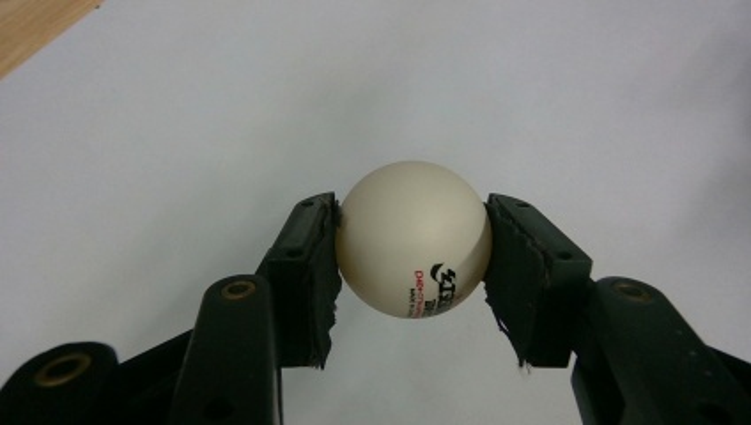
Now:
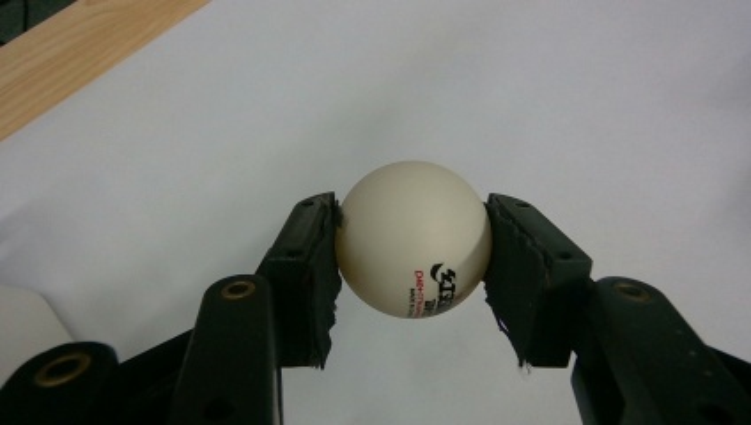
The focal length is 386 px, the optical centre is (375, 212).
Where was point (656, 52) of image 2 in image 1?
[606, 44]
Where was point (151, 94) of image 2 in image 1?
[12, 140]
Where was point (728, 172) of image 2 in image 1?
[690, 182]
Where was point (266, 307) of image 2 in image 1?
on the gripper
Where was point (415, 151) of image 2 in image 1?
[333, 186]
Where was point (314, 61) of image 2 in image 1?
[210, 83]
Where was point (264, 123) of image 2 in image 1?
[153, 165]
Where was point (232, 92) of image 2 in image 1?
[113, 130]
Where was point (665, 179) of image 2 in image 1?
[621, 196]
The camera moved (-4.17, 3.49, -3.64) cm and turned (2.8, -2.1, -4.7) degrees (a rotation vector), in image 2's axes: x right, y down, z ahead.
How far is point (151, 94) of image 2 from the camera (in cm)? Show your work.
Same point in image 1: (12, 140)
Lens distortion: small
With the camera's turn undone = (12, 140) rotated by (-2.8, 2.1, 4.7) degrees = (47, 134)
Parallax in x = 47 - 151 = -104 px
Pixels from centre = 47 - 375 = -328 px
Depth = (focal length × move right - pixels from centre × move ahead) / parallax = (386 × (-4.17) - (-328) × (-3.64)) / (-104) = (-1609.62 - 1193.92) / (-104) = -2803.54 / (-104) = 27.0 cm
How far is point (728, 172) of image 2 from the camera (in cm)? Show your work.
Same point in image 1: (690, 182)
Lens distortion: small
With the camera's turn undone = (690, 182) rotated by (-2.8, 2.1, 4.7) degrees = (715, 228)
Parallax in y = 228 - 172 = 56 px
Pixels from centre = 228 - 212 = 16 px
Depth = (focal length × move down - pixels from centre × move ahead) / parallax = (386 × 3.49 - 16 × (-3.64)) / 56 = (1347.14 - (-58.24)) / 56 = 1405.38 / 56 = 25.1 cm
